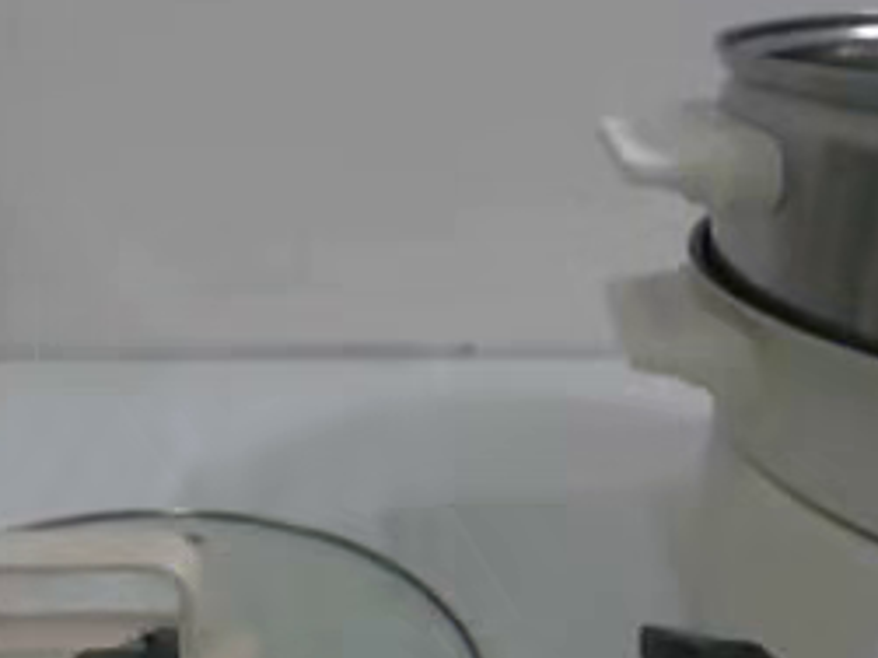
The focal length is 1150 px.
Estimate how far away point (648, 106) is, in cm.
67.3
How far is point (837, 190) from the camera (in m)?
0.31
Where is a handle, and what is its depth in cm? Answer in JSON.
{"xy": [697, 155], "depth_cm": 34.0}
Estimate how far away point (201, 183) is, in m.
0.70
